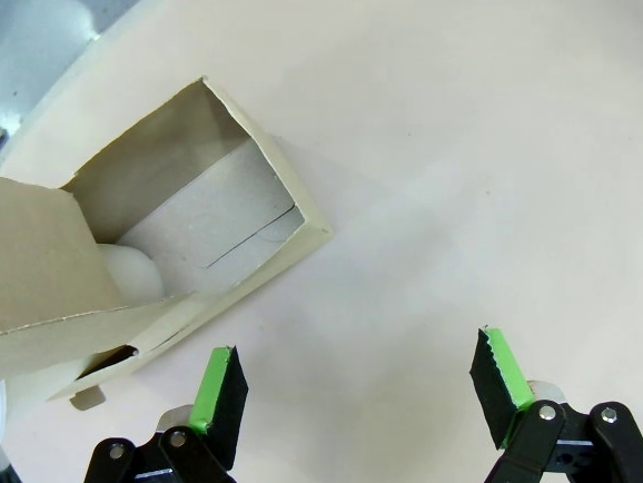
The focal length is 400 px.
Relative to the camera, the carrier at (191,226) sits at a depth of 26 cm.
Relative to the camera, pixel (333,98) sits at a depth of 25 cm.
Relative to the camera, pixel (148,166) sits at a depth of 21 cm.
Relative to the camera, pixel (253,363) sits at a depth of 25 cm.
Relative to the camera, pixel (198,456) sits at a depth of 8 cm.
